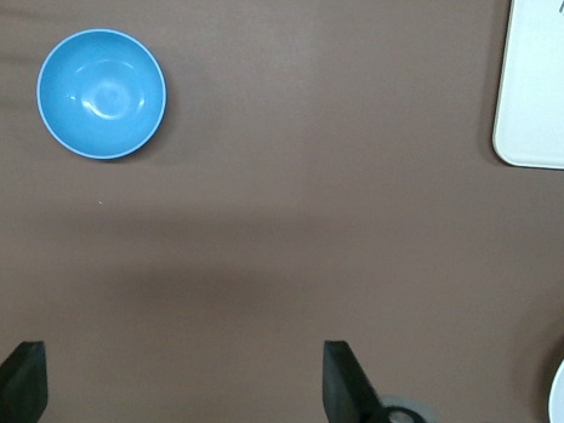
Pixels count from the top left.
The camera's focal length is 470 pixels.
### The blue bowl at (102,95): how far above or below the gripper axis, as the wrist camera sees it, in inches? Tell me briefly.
4.7 inches up in the wrist view.

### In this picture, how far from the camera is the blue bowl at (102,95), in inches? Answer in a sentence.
It's 20.8 inches away.

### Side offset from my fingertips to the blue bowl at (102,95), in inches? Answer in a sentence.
It comes to 4.7 inches left.

